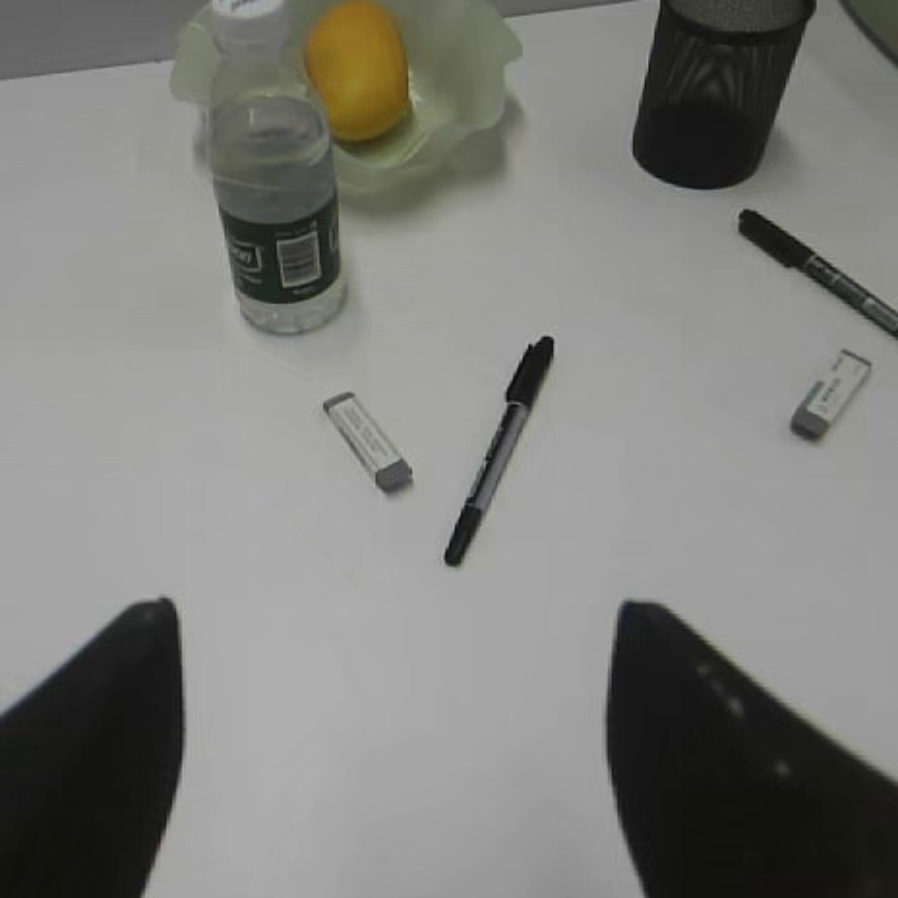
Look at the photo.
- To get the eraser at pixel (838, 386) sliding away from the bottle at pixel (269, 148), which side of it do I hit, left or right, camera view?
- Left.
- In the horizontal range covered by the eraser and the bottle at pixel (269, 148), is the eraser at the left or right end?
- Right.
